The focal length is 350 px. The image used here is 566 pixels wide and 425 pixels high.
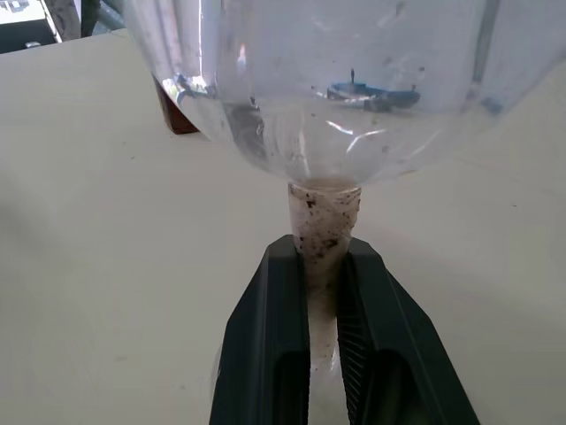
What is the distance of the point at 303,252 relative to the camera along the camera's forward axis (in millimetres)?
79

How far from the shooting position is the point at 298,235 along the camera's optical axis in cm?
7.8

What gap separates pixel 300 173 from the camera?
0.224 ft

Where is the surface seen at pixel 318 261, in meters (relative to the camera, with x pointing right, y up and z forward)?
(0.009, -0.011, 0.078)

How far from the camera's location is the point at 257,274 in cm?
7.5

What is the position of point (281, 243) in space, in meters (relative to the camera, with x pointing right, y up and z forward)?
(0.000, -0.008, 0.083)

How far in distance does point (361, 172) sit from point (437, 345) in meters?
0.034

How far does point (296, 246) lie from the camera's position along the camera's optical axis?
8.0 cm

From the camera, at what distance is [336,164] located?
67mm

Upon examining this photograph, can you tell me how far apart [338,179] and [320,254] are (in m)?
0.019

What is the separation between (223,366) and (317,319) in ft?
0.107

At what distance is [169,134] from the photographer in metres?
0.276

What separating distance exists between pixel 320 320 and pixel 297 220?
0.028 meters

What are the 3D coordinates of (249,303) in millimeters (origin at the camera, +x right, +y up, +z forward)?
(-6, -18, 69)

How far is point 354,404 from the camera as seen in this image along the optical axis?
0.228 ft

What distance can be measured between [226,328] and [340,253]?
0.029 m

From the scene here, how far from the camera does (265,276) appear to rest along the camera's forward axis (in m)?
0.073
